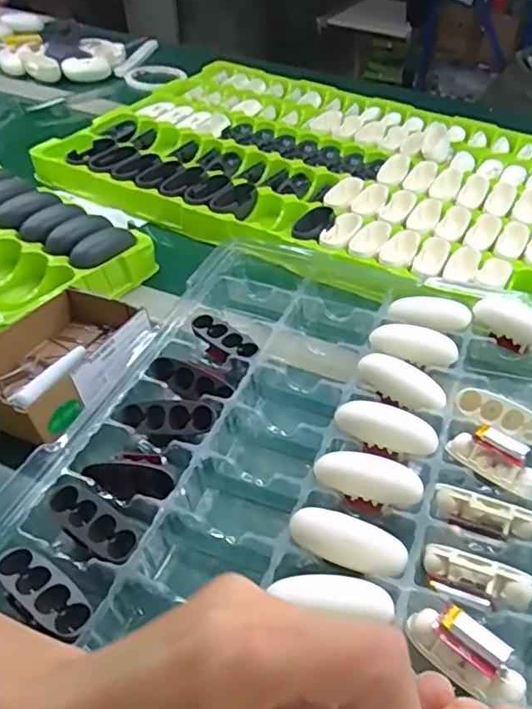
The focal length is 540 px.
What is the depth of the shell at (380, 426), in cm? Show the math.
Endpoints: (335, 412), (438, 443)
Physical size ≈ 7.1 cm
Apparent size = sqrt((438 - 335)^2 + (443 - 412)^2) = 108 px
Distance from the camera = focal length * physical size / apparent size = 540 * 7.1 / 108 = 35.5 cm
